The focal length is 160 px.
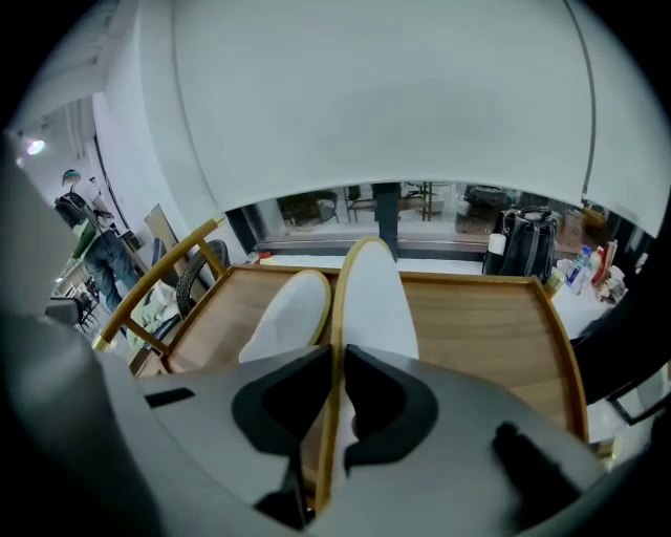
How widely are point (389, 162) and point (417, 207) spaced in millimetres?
480

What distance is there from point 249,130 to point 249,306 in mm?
672

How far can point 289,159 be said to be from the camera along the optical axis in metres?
0.508

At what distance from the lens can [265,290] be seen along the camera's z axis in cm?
29.8

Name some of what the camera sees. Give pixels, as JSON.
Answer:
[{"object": "held slipper", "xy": [374, 299]}, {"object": "flat slipper", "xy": [280, 320]}]

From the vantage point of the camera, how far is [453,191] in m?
0.692

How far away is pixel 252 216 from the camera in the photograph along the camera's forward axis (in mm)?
1027

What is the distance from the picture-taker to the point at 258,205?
1063mm

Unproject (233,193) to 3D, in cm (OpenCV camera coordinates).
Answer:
(-52.6, -38.4, 67.8)

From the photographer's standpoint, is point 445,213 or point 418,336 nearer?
point 418,336

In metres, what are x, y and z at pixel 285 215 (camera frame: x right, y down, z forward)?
(-0.410, -0.429, 1.201)

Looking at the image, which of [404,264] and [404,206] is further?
[404,206]

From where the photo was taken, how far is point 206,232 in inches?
12.09

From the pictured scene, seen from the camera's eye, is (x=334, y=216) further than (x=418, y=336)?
Yes

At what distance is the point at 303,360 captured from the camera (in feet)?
0.278

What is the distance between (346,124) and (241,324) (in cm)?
59.5

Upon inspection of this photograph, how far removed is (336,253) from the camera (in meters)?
0.853

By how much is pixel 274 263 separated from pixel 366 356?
94.6 centimetres
